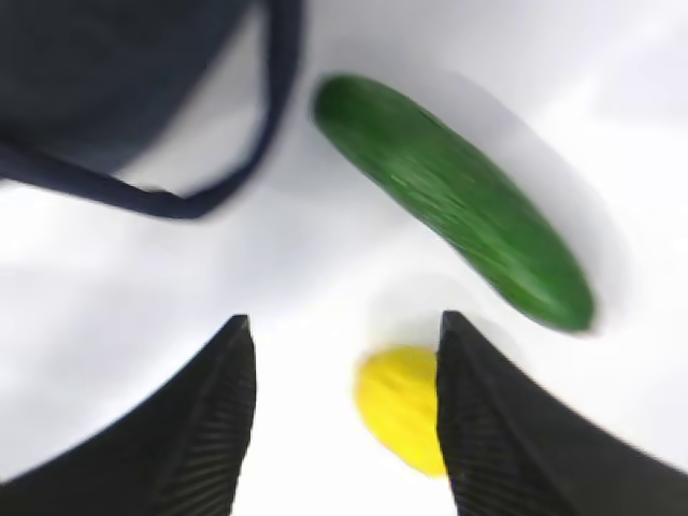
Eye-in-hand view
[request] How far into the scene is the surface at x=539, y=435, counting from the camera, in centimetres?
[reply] I'd say 7.2 cm.
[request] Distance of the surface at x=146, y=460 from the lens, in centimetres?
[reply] That's 6.7 cm.
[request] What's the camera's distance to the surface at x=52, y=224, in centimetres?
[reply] 43.1 cm.
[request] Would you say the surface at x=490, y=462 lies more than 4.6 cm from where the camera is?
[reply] yep
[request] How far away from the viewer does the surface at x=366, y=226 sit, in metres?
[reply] That's 0.357 m.
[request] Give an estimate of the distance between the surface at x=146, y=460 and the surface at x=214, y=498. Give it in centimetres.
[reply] About 2.7 cm, straight-line.
